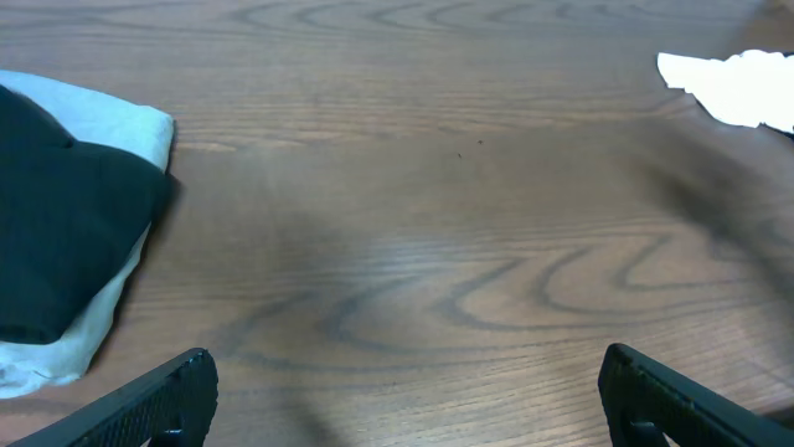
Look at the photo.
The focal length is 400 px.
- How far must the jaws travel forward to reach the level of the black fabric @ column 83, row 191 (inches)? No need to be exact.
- 9 inches
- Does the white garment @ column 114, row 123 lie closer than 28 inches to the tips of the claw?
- yep
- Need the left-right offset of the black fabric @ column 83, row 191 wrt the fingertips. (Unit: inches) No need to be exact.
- left by 10 inches
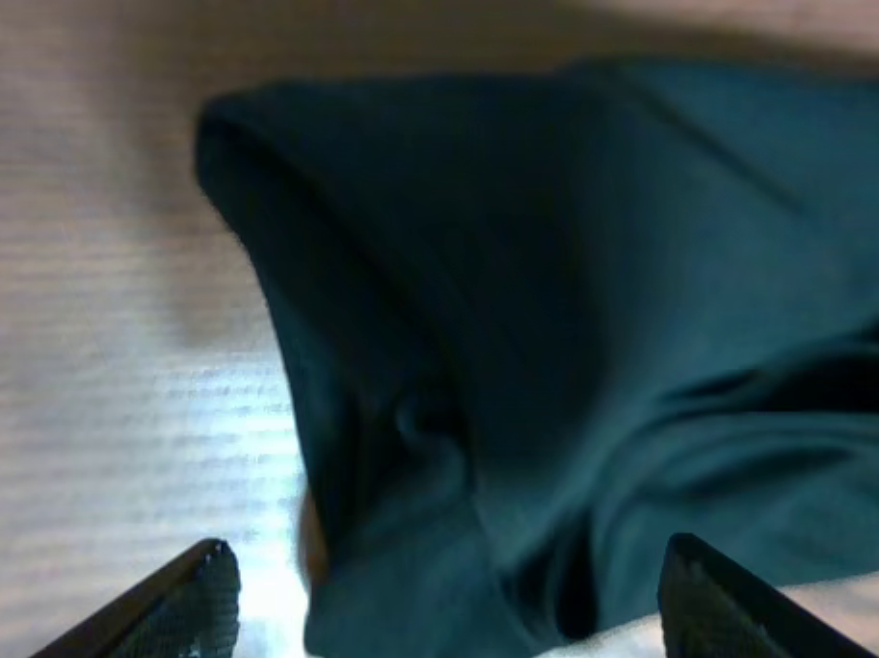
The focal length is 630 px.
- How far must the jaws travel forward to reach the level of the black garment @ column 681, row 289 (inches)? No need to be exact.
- 2 inches
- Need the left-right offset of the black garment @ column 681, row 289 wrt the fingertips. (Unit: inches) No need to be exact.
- right by 2 inches
